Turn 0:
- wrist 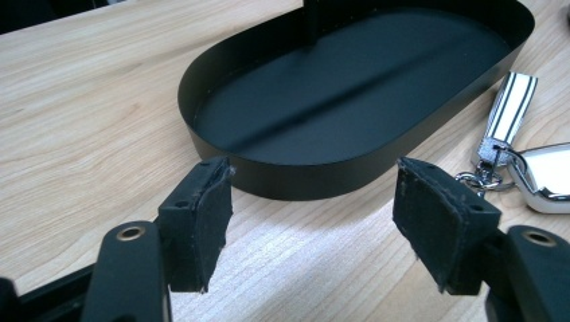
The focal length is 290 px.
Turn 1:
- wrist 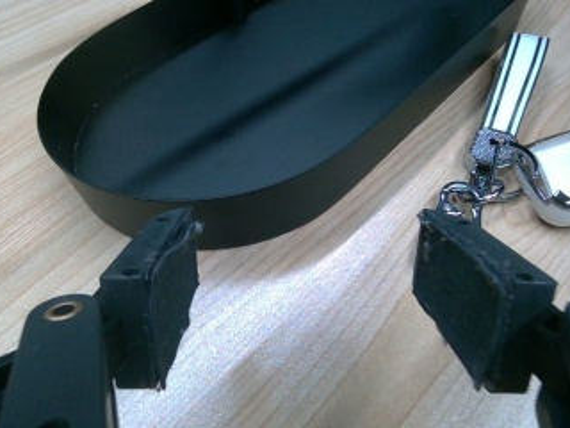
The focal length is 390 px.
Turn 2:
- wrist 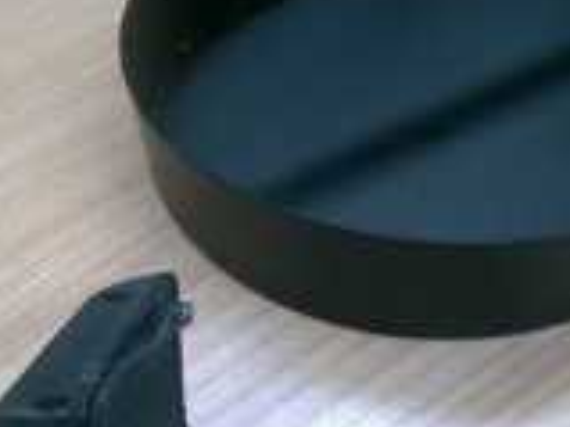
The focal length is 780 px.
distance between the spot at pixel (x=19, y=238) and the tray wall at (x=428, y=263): 10.1 cm.
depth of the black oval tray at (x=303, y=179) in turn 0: 14.5 cm.
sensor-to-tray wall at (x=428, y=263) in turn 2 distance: 14.3 cm.
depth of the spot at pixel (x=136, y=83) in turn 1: 21.4 cm.
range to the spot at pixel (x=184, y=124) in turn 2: 21.0 cm.
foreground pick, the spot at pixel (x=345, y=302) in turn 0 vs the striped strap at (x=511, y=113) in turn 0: The spot at pixel (x=345, y=302) in turn 0.
